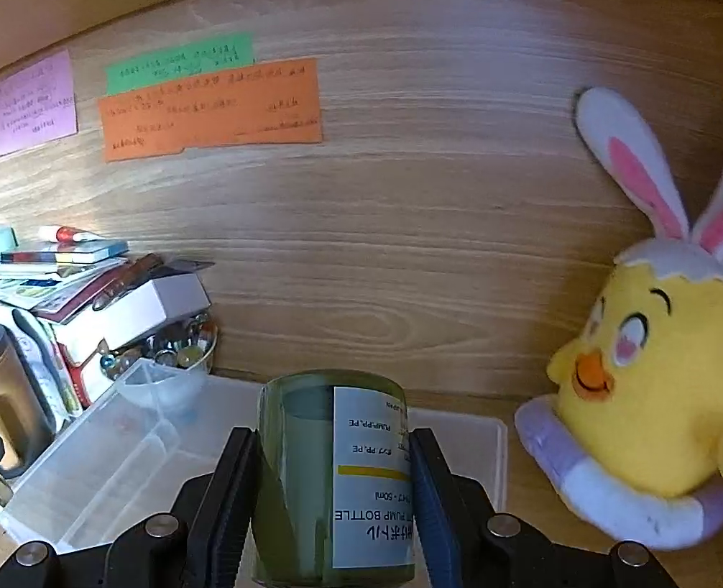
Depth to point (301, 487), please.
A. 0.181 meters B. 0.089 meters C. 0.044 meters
B.
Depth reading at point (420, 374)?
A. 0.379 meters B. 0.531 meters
A.
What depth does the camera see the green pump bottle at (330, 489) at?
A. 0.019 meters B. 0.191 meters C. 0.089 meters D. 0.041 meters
C.
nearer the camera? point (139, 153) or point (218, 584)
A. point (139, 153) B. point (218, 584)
B.
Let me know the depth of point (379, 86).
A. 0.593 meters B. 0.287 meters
B.
